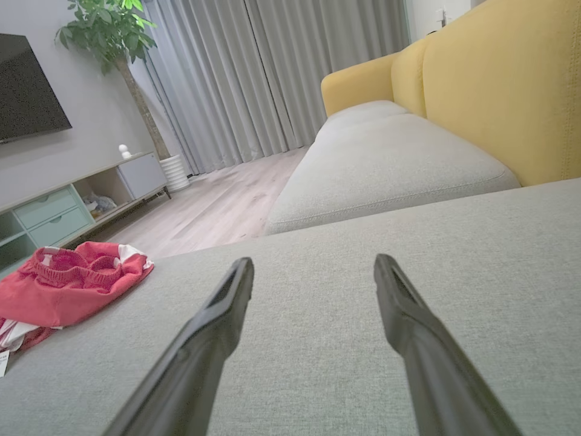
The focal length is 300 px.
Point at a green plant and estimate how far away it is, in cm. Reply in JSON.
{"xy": [106, 29], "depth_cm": 261.2}
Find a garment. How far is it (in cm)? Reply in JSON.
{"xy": [68, 282], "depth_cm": 41.1}
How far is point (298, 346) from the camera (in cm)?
25.5
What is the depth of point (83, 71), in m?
2.766
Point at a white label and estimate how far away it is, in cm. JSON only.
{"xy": [1, 358], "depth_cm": 36.9}
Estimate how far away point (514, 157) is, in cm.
63.2
